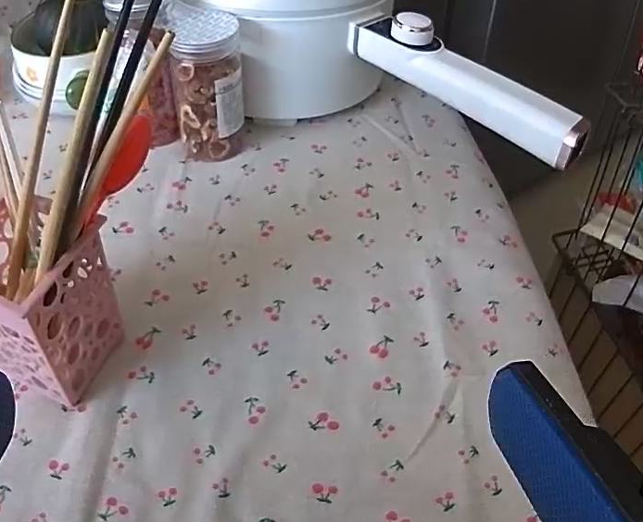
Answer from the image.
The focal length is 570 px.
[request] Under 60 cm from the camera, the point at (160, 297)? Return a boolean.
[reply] true
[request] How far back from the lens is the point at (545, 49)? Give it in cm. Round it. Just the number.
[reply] 71
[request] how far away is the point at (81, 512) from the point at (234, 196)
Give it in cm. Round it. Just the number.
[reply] 27
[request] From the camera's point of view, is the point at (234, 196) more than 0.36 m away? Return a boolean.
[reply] true
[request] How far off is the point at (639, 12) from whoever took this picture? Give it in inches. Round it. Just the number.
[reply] 32
